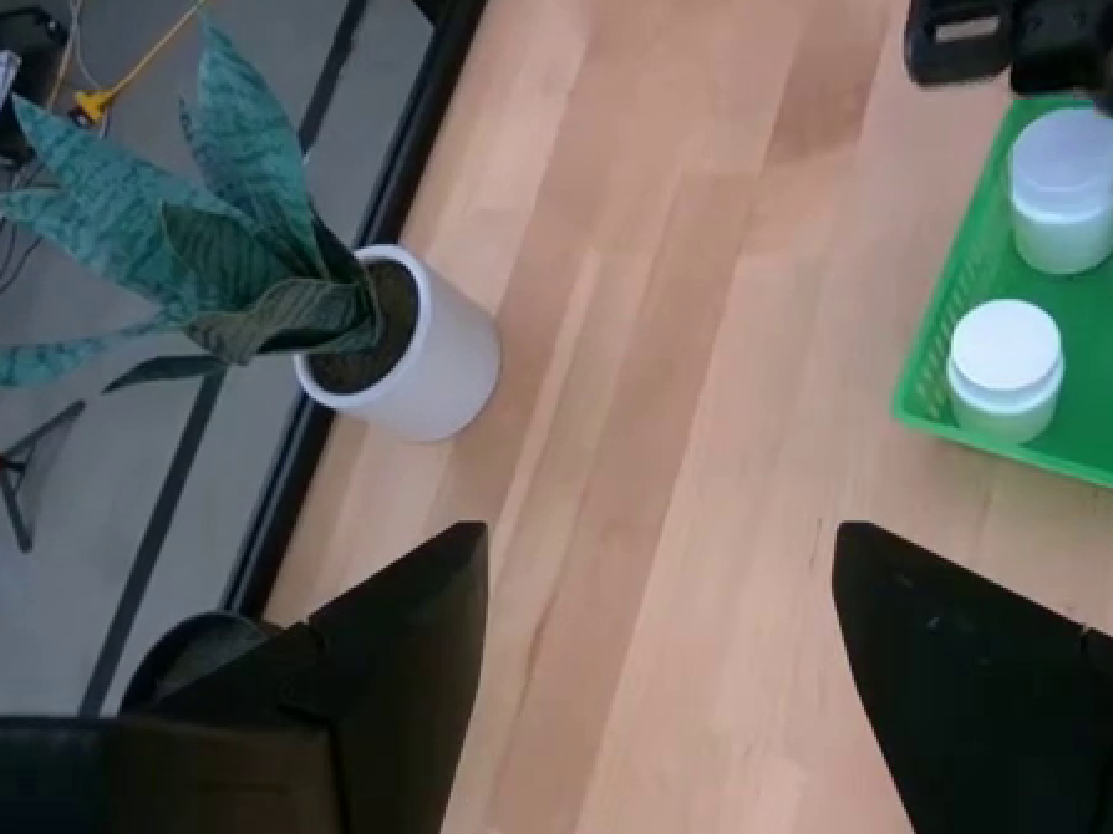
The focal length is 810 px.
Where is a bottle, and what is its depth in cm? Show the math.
Location: (1007, 349)
Edges: (1004, 299), (1004, 439)
Apparent size = 439 - 299 = 140 px
Actual size: about 5.4 cm
Distance = focal length * actual size / apparent size = 810 * 5.4 / 140 = 31.2 cm
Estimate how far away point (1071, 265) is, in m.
0.34
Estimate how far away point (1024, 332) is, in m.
0.29
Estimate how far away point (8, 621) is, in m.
1.99
